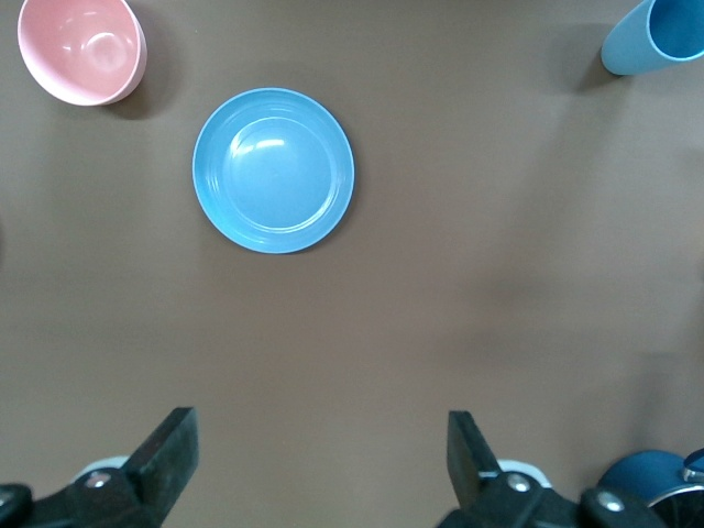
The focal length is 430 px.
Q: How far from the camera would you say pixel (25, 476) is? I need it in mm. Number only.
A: 631
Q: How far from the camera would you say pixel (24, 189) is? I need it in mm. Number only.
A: 552
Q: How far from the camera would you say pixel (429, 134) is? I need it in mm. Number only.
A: 530
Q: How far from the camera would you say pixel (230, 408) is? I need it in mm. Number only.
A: 603
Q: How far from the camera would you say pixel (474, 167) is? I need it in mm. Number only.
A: 537
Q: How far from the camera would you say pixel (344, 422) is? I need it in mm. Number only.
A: 604
